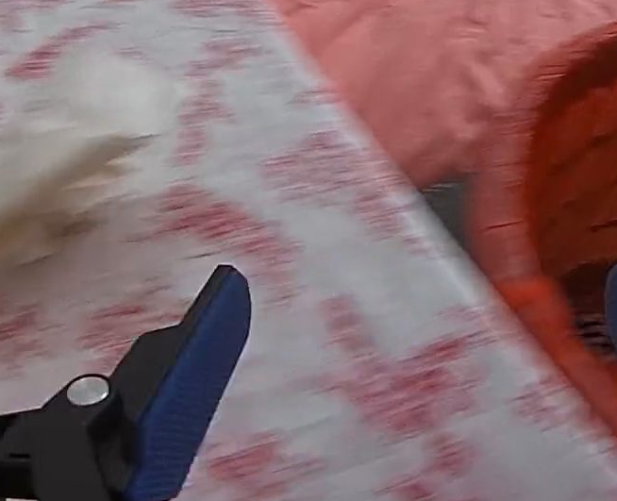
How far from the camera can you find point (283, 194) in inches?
9.08

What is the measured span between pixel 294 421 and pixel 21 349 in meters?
0.11

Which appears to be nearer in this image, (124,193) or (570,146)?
(124,193)

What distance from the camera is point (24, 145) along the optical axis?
0.20 meters

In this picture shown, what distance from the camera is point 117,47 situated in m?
0.30

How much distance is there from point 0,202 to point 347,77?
48.4 cm

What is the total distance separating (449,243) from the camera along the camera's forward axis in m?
0.21

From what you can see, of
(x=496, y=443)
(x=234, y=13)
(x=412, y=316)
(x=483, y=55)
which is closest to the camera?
(x=496, y=443)

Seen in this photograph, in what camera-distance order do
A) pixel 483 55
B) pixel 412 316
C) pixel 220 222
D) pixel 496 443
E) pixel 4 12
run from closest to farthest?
pixel 496 443 → pixel 412 316 → pixel 220 222 → pixel 4 12 → pixel 483 55

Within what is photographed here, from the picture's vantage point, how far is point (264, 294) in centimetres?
20.8

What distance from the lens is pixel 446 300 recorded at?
195 millimetres

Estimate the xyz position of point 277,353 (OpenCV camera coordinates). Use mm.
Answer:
(-11, 35, 195)

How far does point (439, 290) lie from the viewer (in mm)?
198

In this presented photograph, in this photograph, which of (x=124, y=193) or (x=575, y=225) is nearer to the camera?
(x=124, y=193)

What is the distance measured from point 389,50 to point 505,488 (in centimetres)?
57.2

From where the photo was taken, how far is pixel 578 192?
14.41 inches

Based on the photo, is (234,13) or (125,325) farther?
(234,13)

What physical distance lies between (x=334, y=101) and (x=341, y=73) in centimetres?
39.2

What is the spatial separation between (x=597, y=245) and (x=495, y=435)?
30.6 centimetres

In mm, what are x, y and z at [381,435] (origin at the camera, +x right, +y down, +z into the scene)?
(20, 58, 175)

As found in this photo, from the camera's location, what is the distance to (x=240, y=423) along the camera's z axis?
0.18 meters

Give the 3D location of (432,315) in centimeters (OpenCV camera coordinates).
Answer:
(4.1, 2.3, 19.4)

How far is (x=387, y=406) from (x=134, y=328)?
93 millimetres
